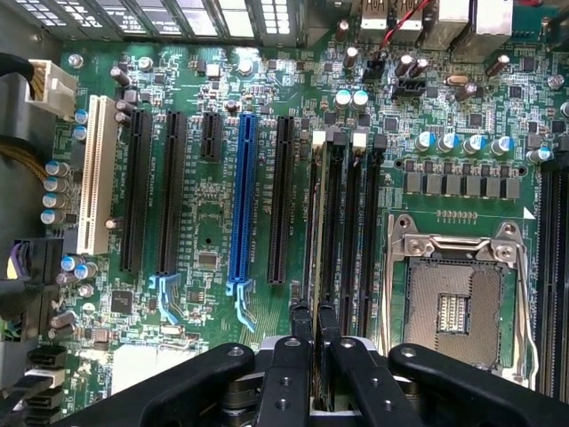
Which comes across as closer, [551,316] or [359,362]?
[359,362]

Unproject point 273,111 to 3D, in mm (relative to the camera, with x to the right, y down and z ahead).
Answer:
(-6, -59, 196)

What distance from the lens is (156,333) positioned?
19.5 cm

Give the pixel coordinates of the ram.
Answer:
(317, 223)

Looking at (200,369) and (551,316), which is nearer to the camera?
(200,369)

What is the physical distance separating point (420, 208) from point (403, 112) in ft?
0.176

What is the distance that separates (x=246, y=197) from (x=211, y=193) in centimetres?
2.3

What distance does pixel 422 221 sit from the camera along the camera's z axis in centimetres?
18.9

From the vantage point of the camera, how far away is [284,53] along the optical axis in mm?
197

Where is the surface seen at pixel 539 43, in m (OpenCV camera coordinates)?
(0.140, -0.096, 0.190)

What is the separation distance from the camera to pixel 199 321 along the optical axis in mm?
194

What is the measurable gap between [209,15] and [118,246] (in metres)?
0.133

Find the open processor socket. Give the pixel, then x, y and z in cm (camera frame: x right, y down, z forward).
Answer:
(453, 307), at (9.0, 4.8, 18.5)

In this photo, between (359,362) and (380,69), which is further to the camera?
(380,69)

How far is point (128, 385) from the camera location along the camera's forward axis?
0.185 m

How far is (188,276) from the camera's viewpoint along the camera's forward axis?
195 millimetres

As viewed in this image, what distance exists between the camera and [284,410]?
0.076 m

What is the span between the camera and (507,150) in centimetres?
18.0

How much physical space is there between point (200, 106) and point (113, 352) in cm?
14.8
